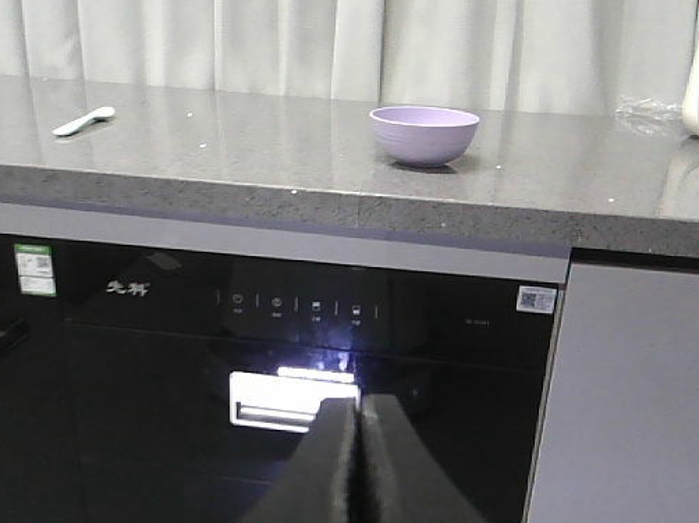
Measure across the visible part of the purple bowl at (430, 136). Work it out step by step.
True span: about 11.6 cm
Edge pixels: (375, 136), (472, 136)
Span in pixels = 472 - 375 = 97 px
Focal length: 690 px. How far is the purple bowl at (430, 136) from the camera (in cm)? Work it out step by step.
Distance from the camera = focal length * true span / span in pixels = 690 * 11.6 / 97 = 82.5 cm
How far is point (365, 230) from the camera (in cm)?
74.5
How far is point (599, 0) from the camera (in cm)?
121.0
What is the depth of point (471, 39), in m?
1.263
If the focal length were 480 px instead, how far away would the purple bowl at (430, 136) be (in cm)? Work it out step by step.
Distance from the camera = focal length * true span / span in pixels = 480 * 11.6 / 97 = 57.4 cm
